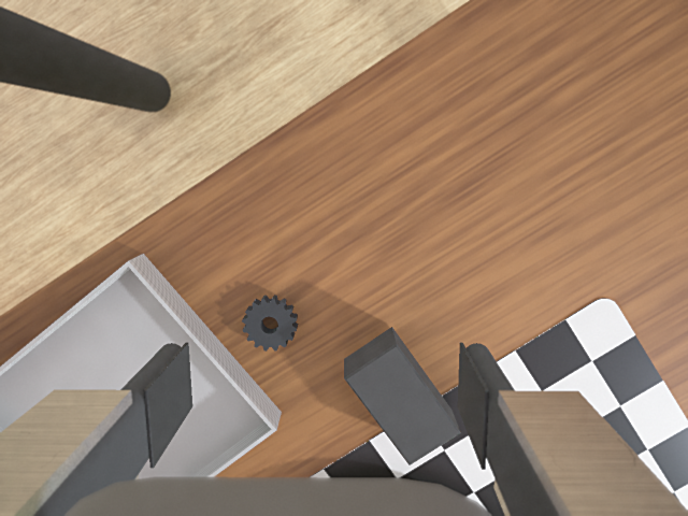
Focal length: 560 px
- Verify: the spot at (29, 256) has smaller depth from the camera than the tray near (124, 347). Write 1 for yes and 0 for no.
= 0
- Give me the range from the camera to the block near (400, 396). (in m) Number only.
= 0.37
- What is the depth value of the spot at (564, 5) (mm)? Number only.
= 358
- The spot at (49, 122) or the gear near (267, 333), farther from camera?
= spot at (49, 122)
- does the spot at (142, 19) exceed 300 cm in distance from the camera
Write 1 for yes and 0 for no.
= 0
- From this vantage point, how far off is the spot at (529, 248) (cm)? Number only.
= 39
